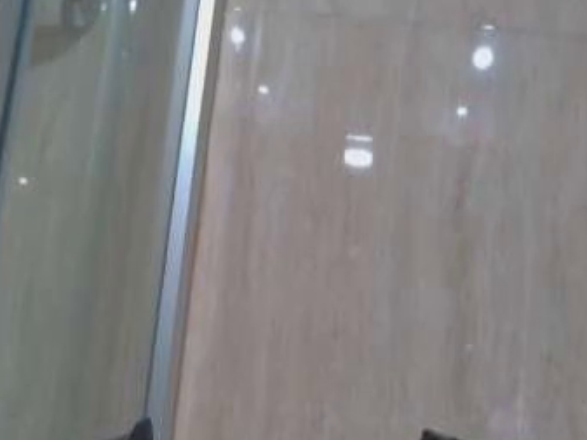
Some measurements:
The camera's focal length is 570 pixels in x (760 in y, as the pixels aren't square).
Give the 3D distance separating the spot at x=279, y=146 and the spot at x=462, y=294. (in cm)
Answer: 25.2 cm
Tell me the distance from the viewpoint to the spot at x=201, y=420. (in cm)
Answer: The camera is 60.1 cm from the spot at x=201, y=420.
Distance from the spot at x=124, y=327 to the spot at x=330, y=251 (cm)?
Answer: roughly 24.4 cm
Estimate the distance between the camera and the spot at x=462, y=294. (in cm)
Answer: That's 63.4 cm.
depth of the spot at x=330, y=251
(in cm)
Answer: 65.3 cm, roughly.
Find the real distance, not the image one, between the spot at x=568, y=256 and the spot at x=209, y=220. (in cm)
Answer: I'd say 41.5 cm.
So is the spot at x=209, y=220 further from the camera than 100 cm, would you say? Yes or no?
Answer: no
